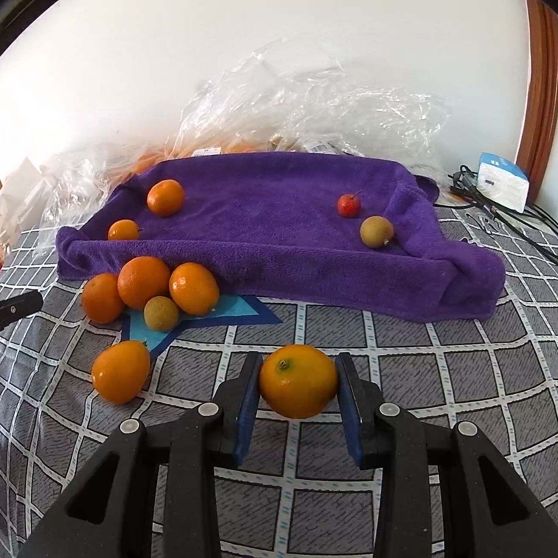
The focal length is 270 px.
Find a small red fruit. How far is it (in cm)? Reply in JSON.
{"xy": [348, 205], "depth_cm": 23.4}
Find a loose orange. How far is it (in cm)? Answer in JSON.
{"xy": [121, 371], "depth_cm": 11.4}
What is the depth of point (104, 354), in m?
0.116
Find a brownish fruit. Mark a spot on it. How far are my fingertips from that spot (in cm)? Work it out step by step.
Where the fingertips would meet: pixel (301, 365), depth ≈ 12.9 cm
Brownish fruit: pixel (376, 232), depth ≈ 19.6 cm
Forward = object depth - fingertip depth = 19.6 - 12.9 = 6.7 cm
Right of the fingertips ≈ 5.9 cm
Down from the fingertips ≈ -8.3 cm
Total distance = sqrt(forward^2 + right^2 + down^2) = sqrt(6.7^2 + 5.9^2 + (-8.3)^2) = 12.2 cm
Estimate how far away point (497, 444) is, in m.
0.097
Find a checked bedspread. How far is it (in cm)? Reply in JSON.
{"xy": [444, 386], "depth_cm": 12.6}
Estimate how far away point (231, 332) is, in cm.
15.9
